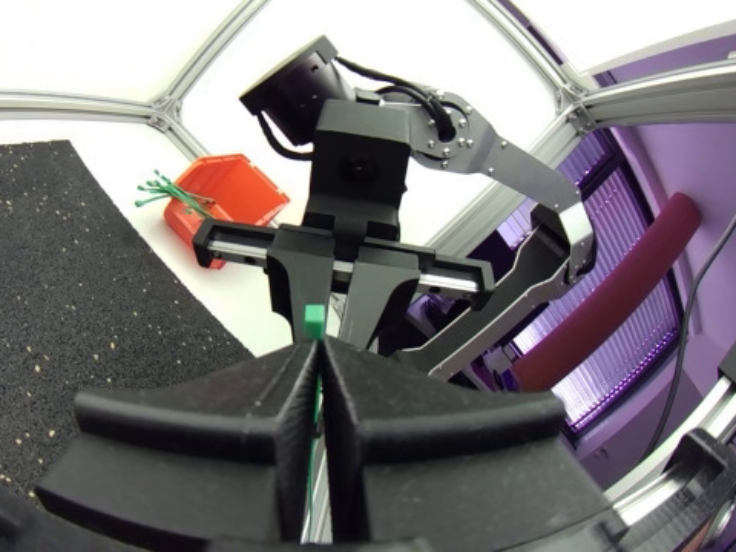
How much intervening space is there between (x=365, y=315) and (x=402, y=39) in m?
0.738

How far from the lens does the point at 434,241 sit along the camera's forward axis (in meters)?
0.765

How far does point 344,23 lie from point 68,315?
772mm

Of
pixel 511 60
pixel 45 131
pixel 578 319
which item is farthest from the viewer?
pixel 578 319

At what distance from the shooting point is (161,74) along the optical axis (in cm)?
59.9

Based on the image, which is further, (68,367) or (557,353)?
(557,353)

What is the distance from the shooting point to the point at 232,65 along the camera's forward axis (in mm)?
672

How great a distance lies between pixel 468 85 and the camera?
0.677 m

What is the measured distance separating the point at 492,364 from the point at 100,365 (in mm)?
1994

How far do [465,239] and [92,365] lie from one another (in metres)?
0.714

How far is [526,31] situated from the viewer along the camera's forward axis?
1.929ft

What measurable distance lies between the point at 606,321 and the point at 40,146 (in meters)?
2.654

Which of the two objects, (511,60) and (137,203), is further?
(511,60)

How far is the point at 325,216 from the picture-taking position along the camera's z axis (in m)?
0.190

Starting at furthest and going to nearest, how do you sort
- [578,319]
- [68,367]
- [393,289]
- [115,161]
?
1. [578,319]
2. [115,161]
3. [68,367]
4. [393,289]

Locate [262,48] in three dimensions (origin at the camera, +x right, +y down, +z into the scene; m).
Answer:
(-0.230, -0.532, 0.658)

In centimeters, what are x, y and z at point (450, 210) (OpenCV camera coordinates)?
(19.1, -14.6, 77.7)

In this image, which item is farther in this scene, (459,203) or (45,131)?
(459,203)

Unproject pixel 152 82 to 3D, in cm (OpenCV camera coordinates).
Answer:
(-48.5, -44.7, 59.5)

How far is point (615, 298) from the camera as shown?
74.70 inches

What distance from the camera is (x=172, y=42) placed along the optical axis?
537mm

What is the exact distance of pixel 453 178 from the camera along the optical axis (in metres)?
0.753

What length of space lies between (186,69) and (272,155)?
0.317 m
